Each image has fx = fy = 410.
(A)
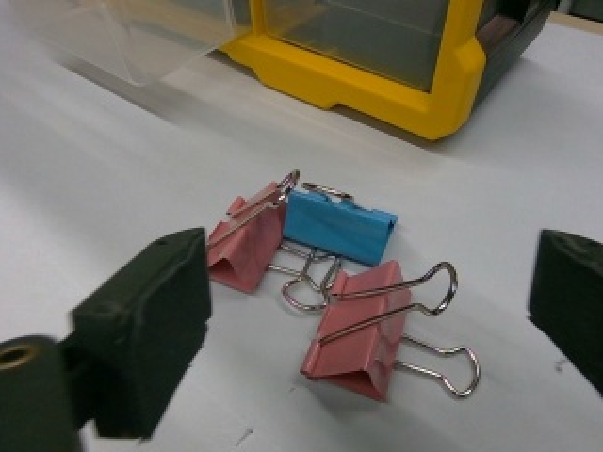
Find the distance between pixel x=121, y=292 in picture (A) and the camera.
7.0 cm
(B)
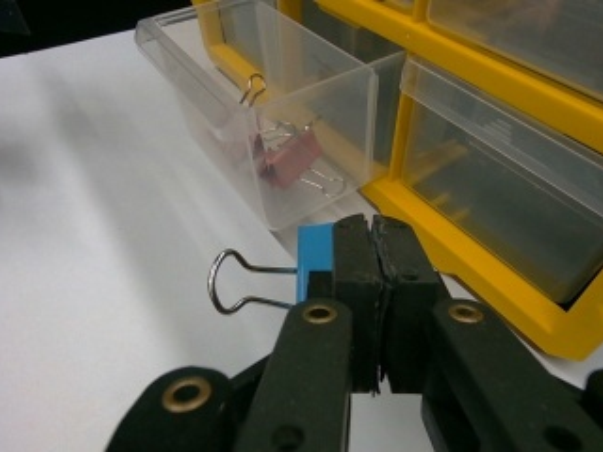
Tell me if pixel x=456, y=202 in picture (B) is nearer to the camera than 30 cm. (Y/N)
Y
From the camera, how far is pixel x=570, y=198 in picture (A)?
18.5 cm
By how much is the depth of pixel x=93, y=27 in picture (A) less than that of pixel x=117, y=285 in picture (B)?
3.8 cm
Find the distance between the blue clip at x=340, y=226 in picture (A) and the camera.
15.8 cm
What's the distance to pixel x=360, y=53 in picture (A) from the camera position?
21.4 cm
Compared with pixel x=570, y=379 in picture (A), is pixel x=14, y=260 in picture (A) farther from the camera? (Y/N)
Y
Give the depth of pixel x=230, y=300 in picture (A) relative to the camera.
15.6 cm
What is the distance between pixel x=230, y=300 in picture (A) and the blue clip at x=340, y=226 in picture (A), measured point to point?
5.0 cm
